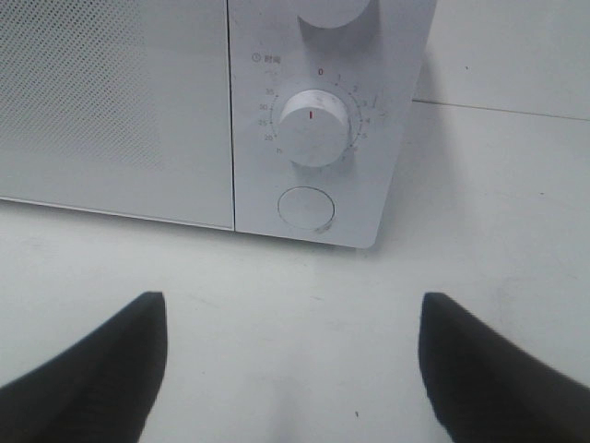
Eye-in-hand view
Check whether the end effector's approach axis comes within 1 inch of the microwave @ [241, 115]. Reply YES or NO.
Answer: NO
